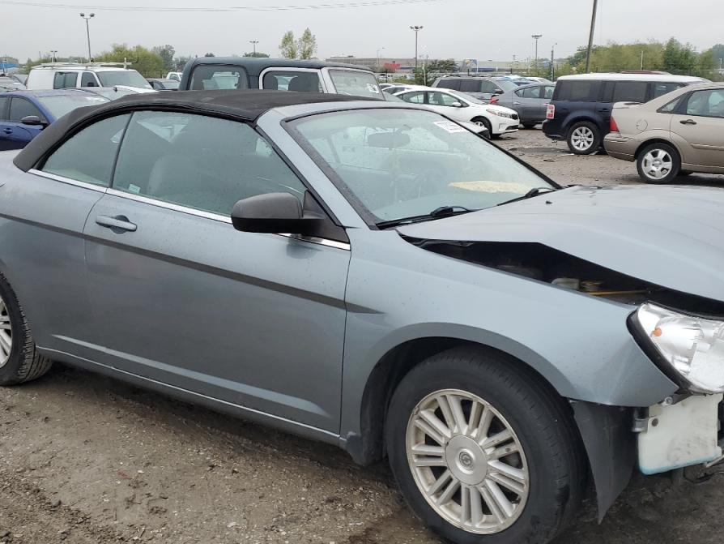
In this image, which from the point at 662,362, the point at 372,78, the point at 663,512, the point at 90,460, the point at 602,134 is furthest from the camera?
the point at 602,134

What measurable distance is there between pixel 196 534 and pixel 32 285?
1781 mm

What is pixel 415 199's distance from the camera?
3.71 m

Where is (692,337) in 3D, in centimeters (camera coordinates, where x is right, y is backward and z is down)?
(105, -271, 21)

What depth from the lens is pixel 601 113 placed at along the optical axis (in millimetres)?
18832

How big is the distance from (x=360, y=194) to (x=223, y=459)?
144cm

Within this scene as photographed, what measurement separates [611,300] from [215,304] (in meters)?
1.66

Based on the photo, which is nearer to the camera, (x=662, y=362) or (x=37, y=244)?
(x=662, y=362)

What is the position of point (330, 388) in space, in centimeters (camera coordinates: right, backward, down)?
(-12, -339, 46)

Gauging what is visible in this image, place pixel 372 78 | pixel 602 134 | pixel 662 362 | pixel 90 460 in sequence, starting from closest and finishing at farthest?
pixel 662 362 → pixel 90 460 → pixel 372 78 → pixel 602 134

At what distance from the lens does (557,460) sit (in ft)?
9.30

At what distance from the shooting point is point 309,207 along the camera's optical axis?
3.51 m

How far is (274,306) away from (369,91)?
913cm

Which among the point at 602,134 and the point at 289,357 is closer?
the point at 289,357

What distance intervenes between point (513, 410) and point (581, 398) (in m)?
0.26

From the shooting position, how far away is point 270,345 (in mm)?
3533

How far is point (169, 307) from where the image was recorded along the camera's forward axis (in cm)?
386

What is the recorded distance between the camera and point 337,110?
13.4 ft

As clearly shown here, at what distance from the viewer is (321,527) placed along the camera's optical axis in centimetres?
342

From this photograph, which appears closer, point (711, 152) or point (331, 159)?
point (331, 159)

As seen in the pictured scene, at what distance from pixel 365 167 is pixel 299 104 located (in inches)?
20.2

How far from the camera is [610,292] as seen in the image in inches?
121

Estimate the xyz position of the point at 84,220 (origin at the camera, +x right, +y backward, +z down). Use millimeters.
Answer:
(-1322, -4202, -245)
